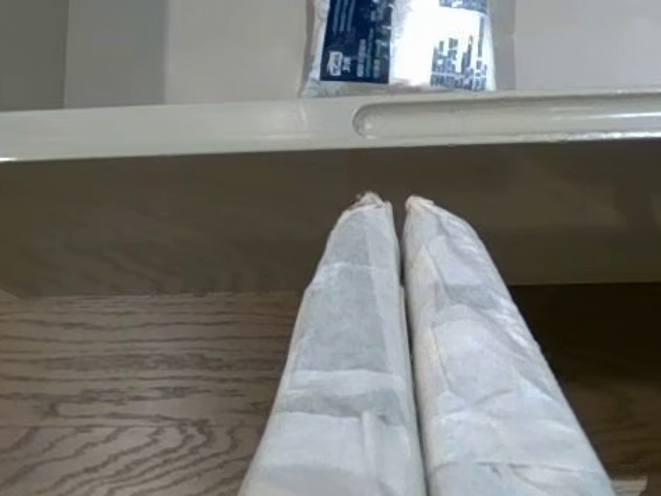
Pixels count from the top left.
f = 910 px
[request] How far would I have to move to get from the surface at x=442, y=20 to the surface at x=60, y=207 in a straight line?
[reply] approx 23.2 centimeters
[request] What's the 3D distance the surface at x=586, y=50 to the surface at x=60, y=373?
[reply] Straight line: 62.3 centimeters.
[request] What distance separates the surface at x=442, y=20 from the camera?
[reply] Close to 48.9 centimeters.
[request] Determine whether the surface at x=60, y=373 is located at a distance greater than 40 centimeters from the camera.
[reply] Yes
